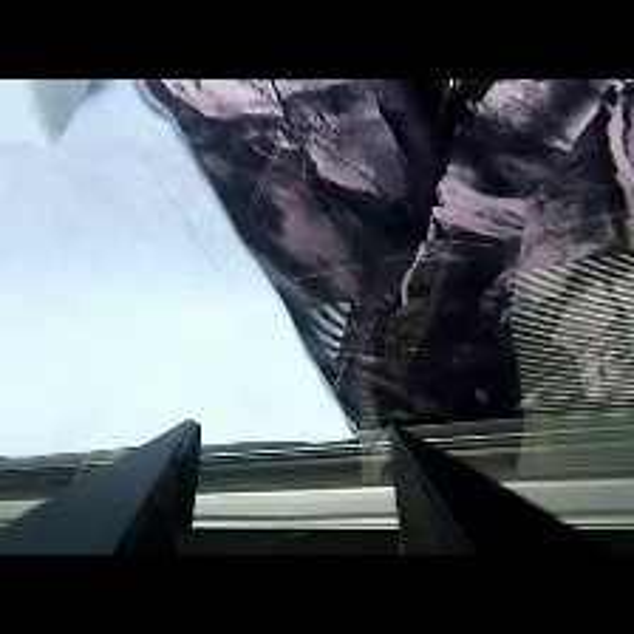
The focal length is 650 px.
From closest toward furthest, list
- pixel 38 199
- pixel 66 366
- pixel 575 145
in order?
pixel 575 145
pixel 38 199
pixel 66 366

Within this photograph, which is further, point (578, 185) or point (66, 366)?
point (66, 366)

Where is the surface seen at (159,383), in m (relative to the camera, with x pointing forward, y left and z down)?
(0.331, 0.059, 0.016)

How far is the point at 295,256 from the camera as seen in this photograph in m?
0.251

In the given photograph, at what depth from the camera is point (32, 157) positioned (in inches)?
9.52

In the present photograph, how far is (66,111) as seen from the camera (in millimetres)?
225

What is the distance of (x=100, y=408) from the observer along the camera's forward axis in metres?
0.360

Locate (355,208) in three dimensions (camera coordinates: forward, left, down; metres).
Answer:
(0.229, -0.028, -0.051)

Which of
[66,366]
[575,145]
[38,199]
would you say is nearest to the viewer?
[575,145]

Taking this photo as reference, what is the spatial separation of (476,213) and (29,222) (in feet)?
0.575

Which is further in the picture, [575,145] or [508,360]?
[508,360]

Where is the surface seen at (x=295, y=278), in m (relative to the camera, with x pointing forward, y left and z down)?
(0.260, -0.008, -0.029)

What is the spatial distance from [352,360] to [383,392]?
2.4 cm

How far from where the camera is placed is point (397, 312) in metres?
0.261

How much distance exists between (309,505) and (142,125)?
23.8cm

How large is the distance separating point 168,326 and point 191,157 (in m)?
0.092

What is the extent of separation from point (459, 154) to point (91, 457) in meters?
0.292

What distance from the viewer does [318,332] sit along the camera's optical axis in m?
0.279

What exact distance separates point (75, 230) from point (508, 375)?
18.9 centimetres

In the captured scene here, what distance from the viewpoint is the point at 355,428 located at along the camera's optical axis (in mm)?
324

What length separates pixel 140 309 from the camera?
0.292 m

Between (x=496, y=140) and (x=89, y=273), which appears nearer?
(x=496, y=140)

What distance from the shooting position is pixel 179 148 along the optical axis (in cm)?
22.6
